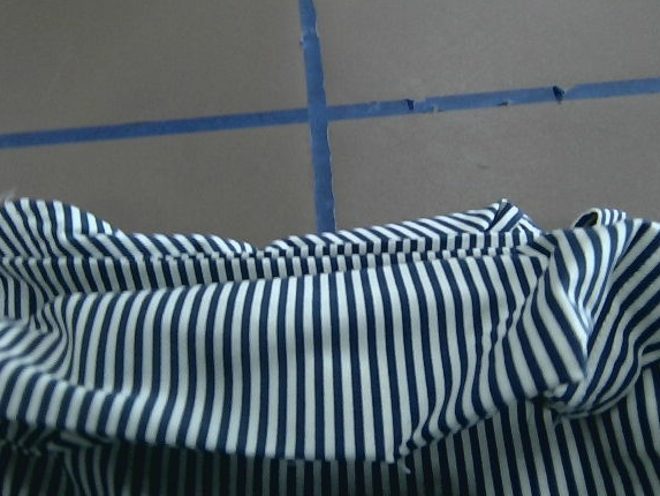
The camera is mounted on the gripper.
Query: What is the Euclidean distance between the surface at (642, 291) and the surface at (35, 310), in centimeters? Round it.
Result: 25 centimeters
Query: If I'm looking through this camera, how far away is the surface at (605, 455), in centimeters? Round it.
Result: 19 centimeters
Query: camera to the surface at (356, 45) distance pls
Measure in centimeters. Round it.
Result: 30 centimeters
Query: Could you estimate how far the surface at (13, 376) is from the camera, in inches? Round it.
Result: 7 inches
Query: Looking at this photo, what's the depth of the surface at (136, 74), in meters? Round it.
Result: 0.30 meters
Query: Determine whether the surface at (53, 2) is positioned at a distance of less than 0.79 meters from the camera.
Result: yes
